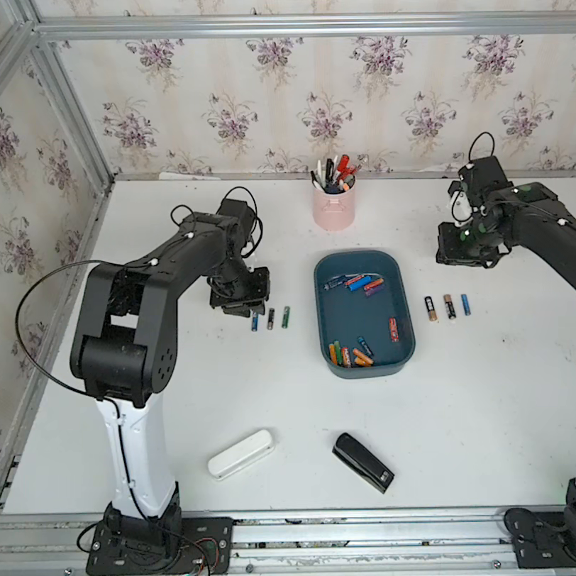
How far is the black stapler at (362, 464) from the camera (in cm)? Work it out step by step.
Actual size ~ 10.5 cm
Opposite edges: (335, 440), (389, 487)
Size in pixels = sqrt((389 - 335)**2 + (487 - 440)**2) = 72 px
Focal length ~ 520 px
Depth = focal length * actual size / size in pixels = 520 * 10.5 / 72 = 75.8 cm
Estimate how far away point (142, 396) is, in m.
0.545
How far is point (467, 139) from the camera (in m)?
1.200
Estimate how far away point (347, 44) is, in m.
1.027
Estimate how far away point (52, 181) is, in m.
1.070
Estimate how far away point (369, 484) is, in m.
0.803
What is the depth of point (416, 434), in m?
0.849
